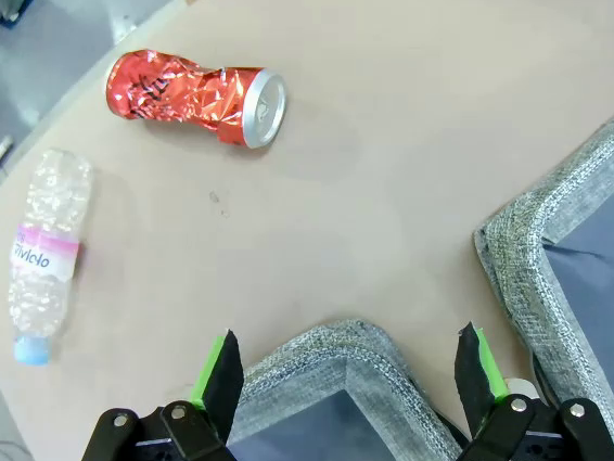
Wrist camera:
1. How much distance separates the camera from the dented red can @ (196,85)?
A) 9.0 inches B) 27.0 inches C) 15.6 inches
A
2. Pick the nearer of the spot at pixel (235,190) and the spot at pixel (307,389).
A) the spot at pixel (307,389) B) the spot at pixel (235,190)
A
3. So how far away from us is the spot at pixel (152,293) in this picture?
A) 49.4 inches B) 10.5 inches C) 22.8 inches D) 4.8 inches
B
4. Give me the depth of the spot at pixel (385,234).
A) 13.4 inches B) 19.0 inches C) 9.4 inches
C
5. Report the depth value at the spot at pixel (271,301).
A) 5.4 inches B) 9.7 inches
B
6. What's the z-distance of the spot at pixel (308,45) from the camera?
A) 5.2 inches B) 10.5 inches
B
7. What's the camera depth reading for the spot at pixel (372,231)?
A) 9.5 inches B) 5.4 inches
A
